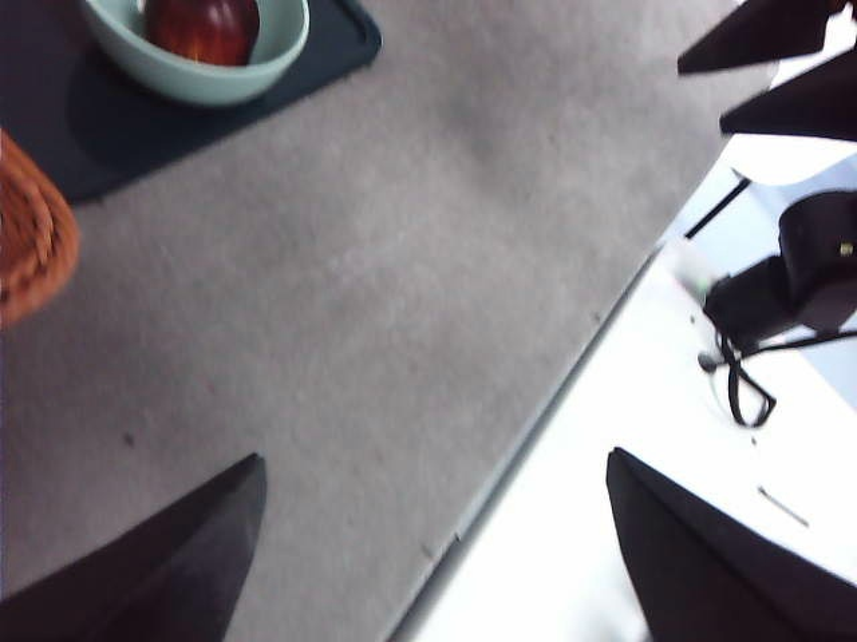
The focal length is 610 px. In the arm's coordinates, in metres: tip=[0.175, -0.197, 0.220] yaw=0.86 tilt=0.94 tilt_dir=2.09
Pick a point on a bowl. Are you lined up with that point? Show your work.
Bowl: at (235, 83)
Where the gripper would land if lowered vertically: (261, 580)
Gap right in the image ≈ -0.057 m
Gap up in the image ≈ 0.232 m
Image right, in the arm's axes = (cos(yaw), sin(yaw)) = (cos(0.86), sin(0.86)) = (0.652, 0.758)
Image up, in the arm's axes = (-sin(yaw), cos(yaw)) = (-0.758, 0.652)
Move = gap right · image right + gap up · image up = -0.057 · (0.652, 0.758) + 0.232 · (-0.758, 0.652) = (-0.213, 0.108) m
New position = tip + move = (0.175, -0.197) + (-0.213, 0.108) = (-0.038, -0.089) m
Length of the move = √((-0.213)² + 0.108²) = 0.239 m
Lined up (within 0.02 m)? 0.239 ≥ 0.02, so no
